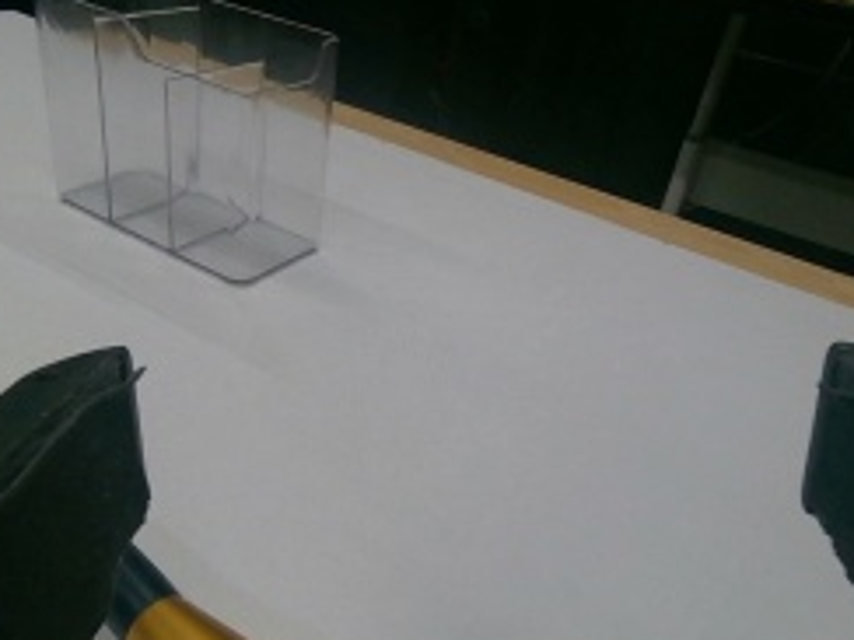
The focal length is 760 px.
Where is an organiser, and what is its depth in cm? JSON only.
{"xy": [190, 82], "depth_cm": 30.5}
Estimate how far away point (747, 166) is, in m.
1.658
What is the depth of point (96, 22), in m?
0.314
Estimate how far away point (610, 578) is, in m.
0.230
